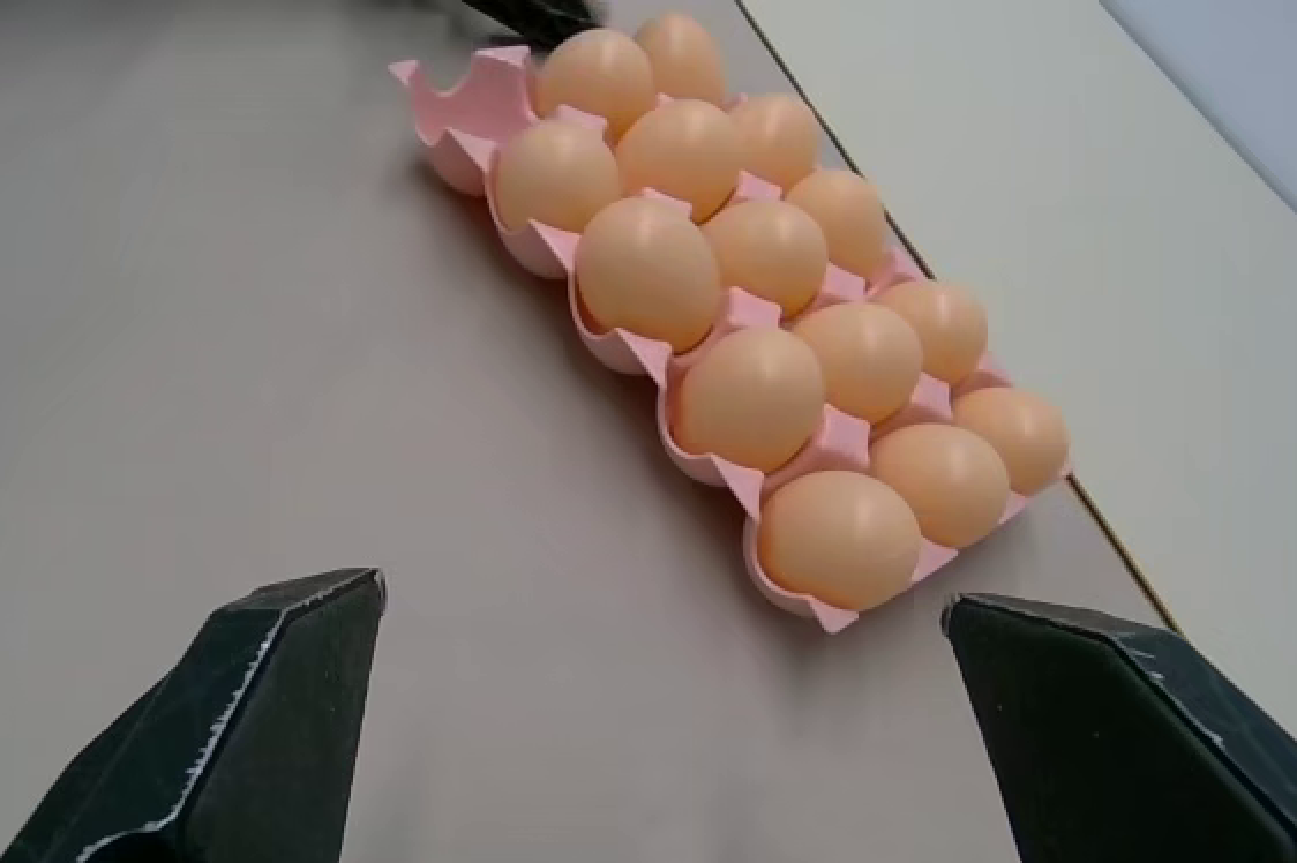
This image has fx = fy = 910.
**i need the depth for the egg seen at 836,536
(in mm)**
Around 237 millimeters.

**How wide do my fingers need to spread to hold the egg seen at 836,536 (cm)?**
Around 4.2 centimeters.

